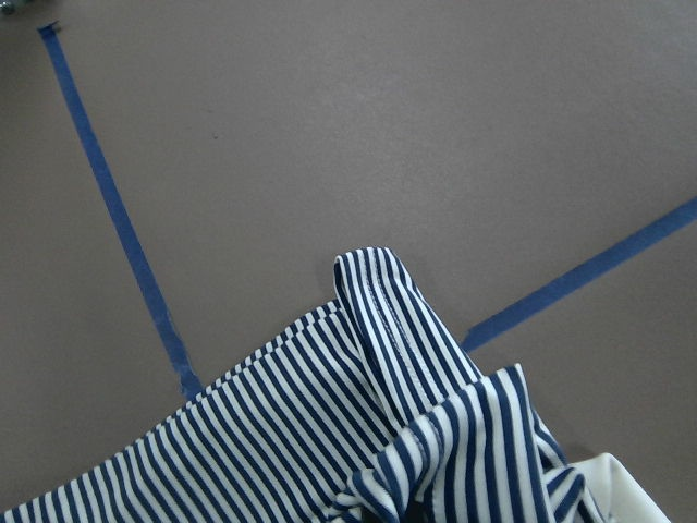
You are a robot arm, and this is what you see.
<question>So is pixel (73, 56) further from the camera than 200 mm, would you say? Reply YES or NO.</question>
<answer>YES.</answer>
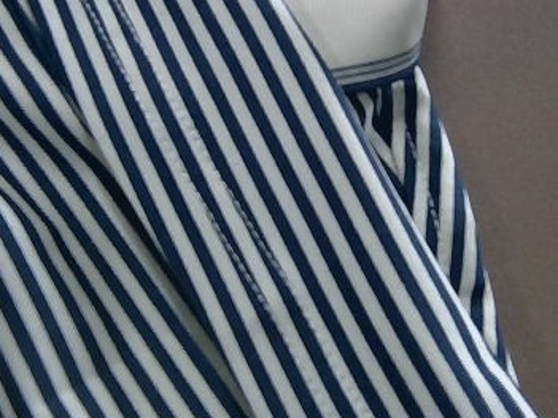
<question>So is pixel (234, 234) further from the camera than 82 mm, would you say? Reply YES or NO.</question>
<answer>YES.</answer>
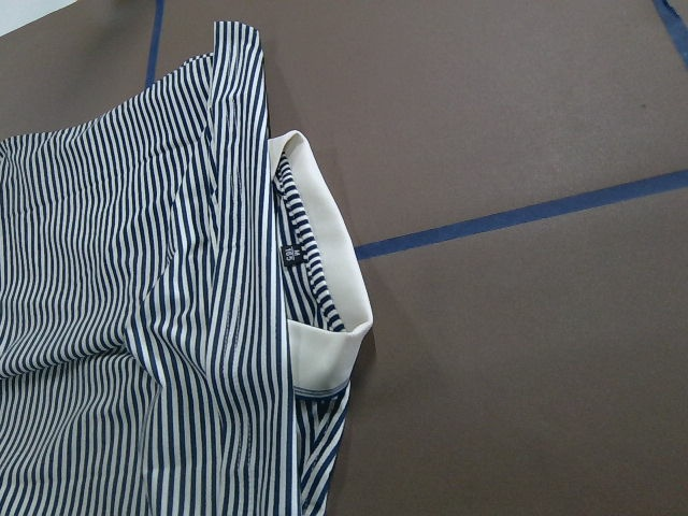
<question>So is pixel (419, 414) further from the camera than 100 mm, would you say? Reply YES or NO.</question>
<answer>YES.</answer>
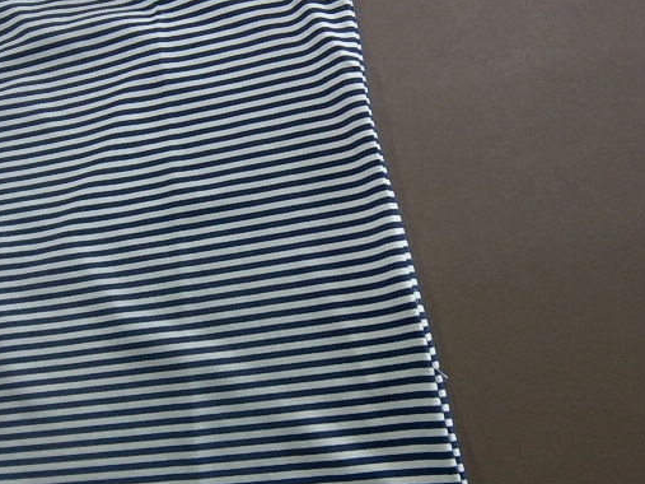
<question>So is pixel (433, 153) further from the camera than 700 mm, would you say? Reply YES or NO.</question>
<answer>NO.</answer>
